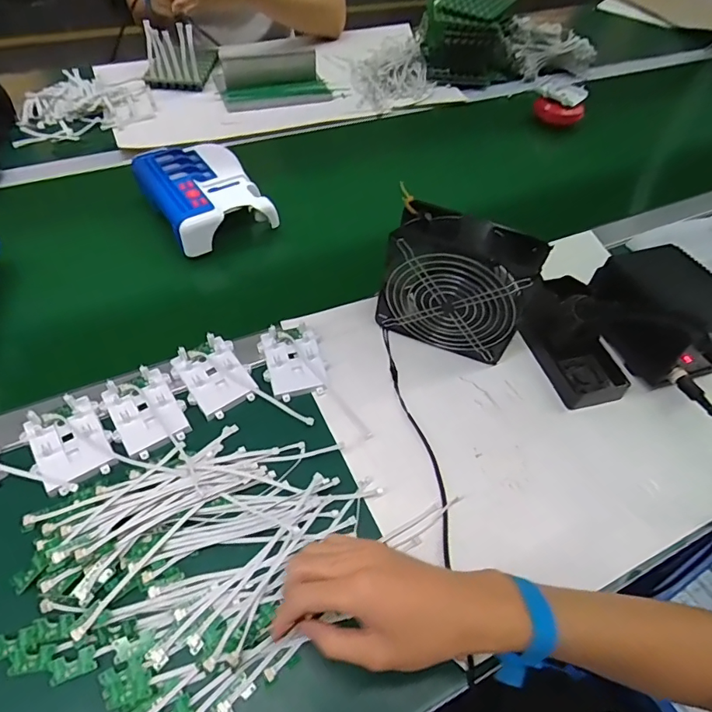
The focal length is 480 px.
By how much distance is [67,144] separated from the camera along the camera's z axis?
74.6cm

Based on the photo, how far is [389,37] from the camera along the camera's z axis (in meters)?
1.057

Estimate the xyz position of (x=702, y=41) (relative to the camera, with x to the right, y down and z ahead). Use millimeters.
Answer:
(777, -705, 1074)

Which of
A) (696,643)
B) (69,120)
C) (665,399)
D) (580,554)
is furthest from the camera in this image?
(69,120)

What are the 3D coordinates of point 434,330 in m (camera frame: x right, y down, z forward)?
(0.088, -0.028, 0.539)

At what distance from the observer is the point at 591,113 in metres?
1.702

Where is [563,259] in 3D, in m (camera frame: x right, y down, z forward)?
(0.342, -0.160, 0.791)

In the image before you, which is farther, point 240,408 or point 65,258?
point 65,258

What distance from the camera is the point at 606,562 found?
0.433 m

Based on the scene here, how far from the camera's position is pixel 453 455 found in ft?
1.577

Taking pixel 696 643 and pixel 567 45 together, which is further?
pixel 567 45

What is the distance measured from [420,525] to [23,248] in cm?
65.4

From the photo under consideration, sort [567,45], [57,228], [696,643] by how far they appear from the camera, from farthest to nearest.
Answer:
[567,45]
[57,228]
[696,643]

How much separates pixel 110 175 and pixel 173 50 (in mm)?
276

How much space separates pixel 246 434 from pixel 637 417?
0.409 metres

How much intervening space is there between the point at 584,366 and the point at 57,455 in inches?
21.33

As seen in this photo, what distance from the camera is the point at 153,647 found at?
365 millimetres

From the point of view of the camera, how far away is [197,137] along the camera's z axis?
79.7 cm

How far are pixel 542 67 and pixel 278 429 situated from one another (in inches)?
36.97

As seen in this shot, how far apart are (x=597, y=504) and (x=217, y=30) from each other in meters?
1.235

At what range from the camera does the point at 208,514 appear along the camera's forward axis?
16.74 inches

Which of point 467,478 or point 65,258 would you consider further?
point 65,258

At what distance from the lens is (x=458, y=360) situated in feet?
1.806
